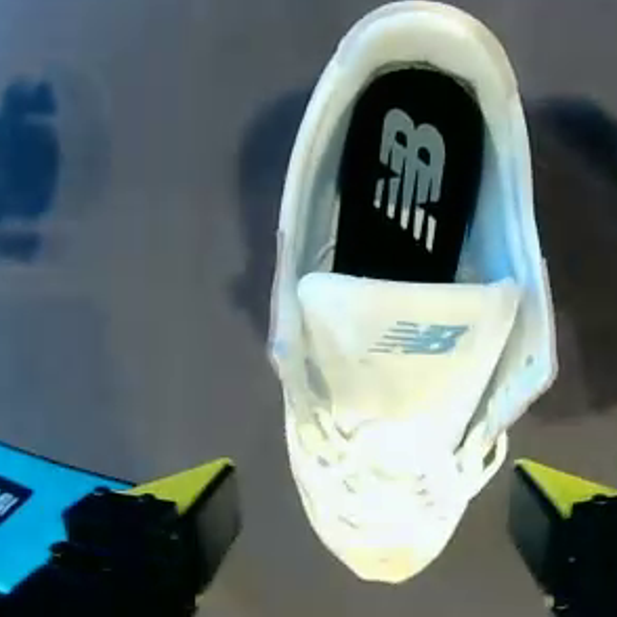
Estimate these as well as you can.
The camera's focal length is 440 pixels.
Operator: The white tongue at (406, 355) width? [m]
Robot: 0.060 meters
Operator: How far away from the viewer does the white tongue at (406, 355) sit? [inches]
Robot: 5.5 inches
